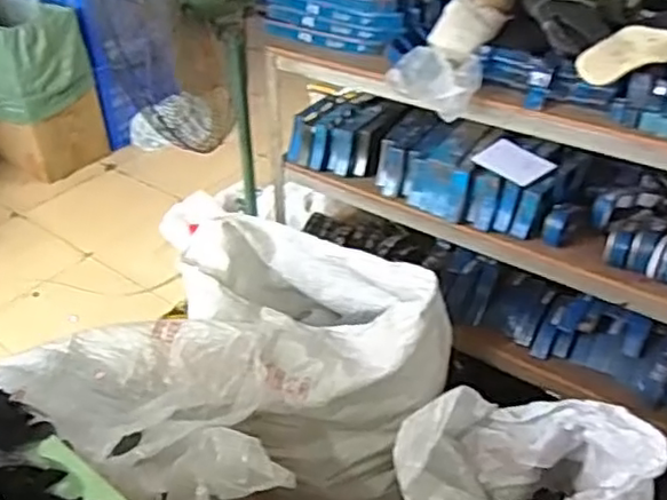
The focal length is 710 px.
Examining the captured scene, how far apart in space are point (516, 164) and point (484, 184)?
7.4 centimetres

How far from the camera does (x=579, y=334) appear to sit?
1.604m

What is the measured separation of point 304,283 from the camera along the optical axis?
183.1cm

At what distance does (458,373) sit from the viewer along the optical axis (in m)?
1.850

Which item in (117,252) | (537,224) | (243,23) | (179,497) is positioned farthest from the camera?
(117,252)

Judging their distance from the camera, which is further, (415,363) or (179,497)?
(415,363)

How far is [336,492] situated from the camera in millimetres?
1669

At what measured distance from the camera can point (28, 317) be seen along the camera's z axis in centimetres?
244.4

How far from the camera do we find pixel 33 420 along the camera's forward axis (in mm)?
1081

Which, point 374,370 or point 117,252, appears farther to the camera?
point 117,252

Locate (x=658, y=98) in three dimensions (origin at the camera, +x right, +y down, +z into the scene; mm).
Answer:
(531, -246, 1233)

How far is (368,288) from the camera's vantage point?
177.8 cm

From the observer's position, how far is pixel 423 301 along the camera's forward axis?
1.470 metres

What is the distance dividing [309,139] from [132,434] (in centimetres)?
81.6

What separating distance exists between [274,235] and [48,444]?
2.900 ft

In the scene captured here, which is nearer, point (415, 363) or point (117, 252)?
point (415, 363)

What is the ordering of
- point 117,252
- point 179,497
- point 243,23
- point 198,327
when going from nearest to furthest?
point 179,497, point 198,327, point 243,23, point 117,252

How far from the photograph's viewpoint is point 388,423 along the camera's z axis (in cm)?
164.5

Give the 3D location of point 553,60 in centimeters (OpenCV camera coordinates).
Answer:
(38.3, -33.2, 130.7)

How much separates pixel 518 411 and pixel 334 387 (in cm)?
38.5

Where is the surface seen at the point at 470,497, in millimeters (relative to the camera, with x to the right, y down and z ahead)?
(276, 503, 1453)

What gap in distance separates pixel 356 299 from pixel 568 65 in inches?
29.94

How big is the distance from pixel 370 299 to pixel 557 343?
445 mm
